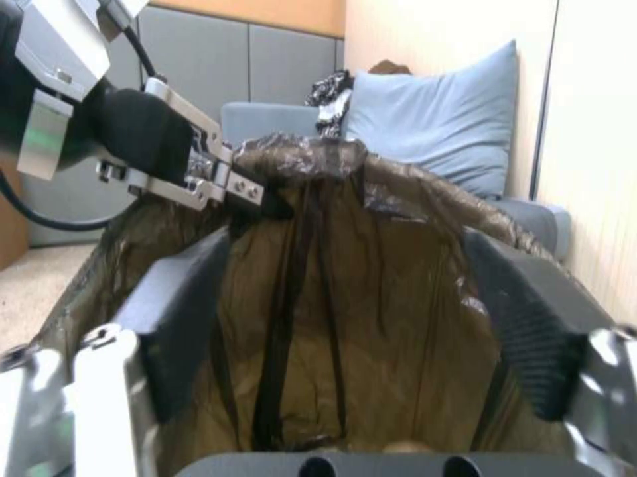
[request] Now find how far point (39, 70) is from point (290, 59). Answer in m. A rough figure will do.
[reply] 1.9 m or so.
[request] How much depth separates point (403, 179) from point (590, 47) in m? A rough figure will do.
[reply] Estimated 0.7 m.
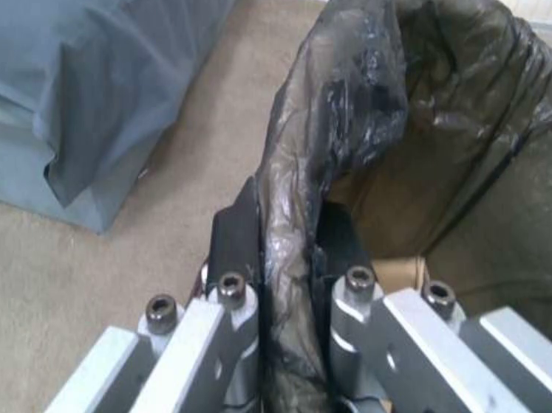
[request] Now find how far point (111, 9) is from point (457, 345). Answer in m. A rough figure will do.
[reply] 0.5 m or so.
[request] How much depth separates point (457, 345) from point (114, 305) in m? A rough figure will do.
[reply] Estimated 0.4 m.
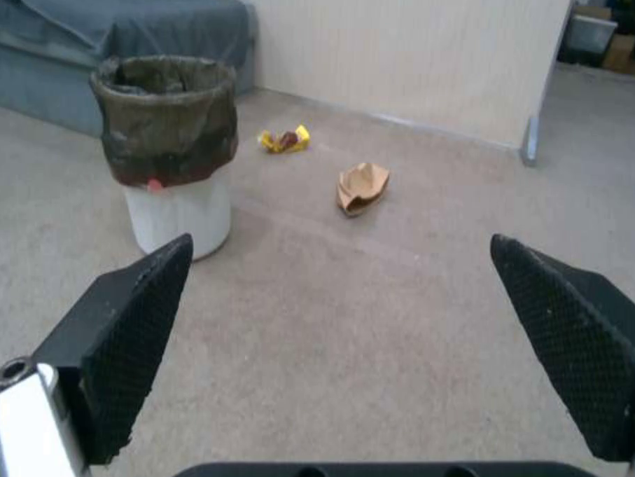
[request] Now find how far point (29, 334) is from point (270, 303). Answer in m. A rough figure will do.
[reply] 0.4 m or so.
[request] How much depth separates point (192, 405) from point (182, 33) in m? A rough figure will do.
[reply] Estimated 0.7 m.
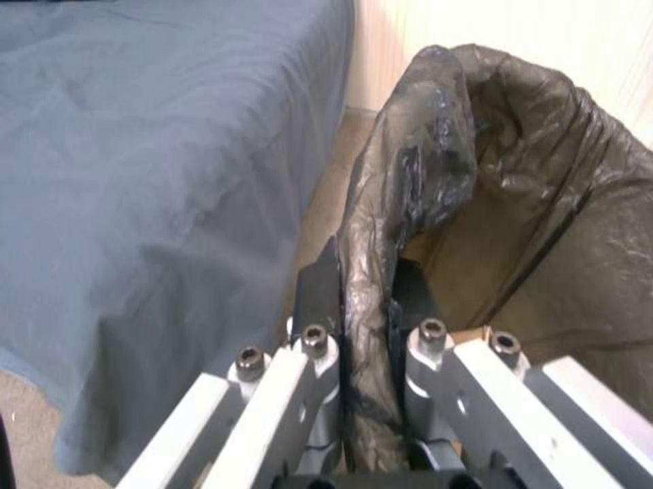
[request] Now find how far point (360, 104) is from point (126, 245). Answer in m. A rough figure will do.
[reply] 0.8 m or so.
